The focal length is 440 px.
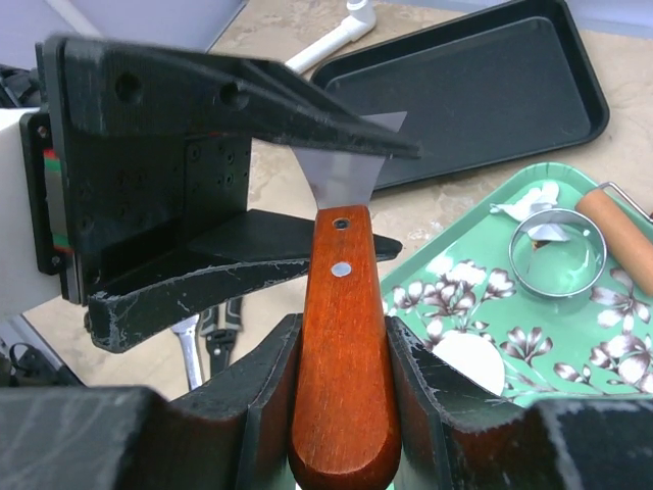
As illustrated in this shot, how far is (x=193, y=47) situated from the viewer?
84.3 cm

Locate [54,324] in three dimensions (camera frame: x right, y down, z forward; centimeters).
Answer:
(-39.6, 11.6, 66.3)

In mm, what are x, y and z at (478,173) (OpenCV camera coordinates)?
(174, -82, 499)

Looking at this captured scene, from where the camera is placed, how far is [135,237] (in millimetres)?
158

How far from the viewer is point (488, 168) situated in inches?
19.52

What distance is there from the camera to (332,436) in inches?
3.57

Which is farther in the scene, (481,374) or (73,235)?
(481,374)

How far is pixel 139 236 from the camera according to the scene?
159 millimetres

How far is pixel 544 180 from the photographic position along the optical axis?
0.459 m

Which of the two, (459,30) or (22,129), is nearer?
(22,129)

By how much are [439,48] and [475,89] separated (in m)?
0.095

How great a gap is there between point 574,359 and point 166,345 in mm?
461

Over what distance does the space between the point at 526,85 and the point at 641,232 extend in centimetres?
22.8

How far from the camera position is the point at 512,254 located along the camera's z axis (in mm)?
439

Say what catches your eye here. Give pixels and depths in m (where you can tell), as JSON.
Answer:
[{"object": "wooden rolling pin", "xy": [632, 241], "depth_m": 0.370}, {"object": "black tray", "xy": [483, 91], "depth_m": 0.542}, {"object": "metal ring cutter", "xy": [558, 252]}, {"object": "metal scraper", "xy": [344, 296], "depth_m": 0.133}]

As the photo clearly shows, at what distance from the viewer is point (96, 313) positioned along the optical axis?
144 mm

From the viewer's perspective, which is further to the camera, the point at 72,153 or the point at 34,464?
the point at 72,153

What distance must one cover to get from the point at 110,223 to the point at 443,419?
125mm
